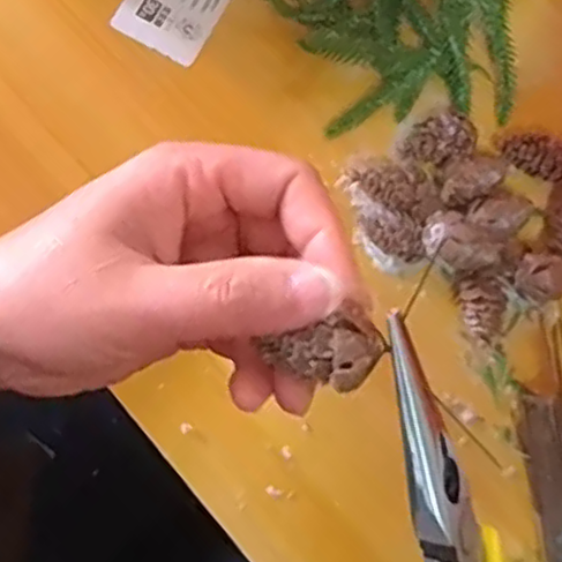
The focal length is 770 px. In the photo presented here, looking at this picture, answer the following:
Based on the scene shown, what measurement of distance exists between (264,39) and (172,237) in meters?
0.218

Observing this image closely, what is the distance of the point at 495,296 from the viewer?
1.225 feet

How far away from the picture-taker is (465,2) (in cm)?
37.4

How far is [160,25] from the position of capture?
0.381 m

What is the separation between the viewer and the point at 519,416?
1.272 ft

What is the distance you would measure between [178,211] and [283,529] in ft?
0.675

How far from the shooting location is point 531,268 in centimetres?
37.2

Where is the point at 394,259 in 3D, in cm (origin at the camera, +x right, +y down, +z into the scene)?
(5.2, -1.4, 38.5)

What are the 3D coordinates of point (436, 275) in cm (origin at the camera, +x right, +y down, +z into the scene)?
(7.2, -0.6, 38.9)

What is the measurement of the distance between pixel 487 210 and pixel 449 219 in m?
0.027

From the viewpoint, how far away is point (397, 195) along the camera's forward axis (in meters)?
0.370

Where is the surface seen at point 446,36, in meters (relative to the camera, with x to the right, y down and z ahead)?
(0.080, -0.121, 0.375)

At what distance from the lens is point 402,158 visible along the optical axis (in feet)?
1.267

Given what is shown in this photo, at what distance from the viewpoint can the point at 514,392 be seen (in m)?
0.390

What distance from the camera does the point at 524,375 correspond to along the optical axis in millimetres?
392

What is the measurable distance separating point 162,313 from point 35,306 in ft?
0.117
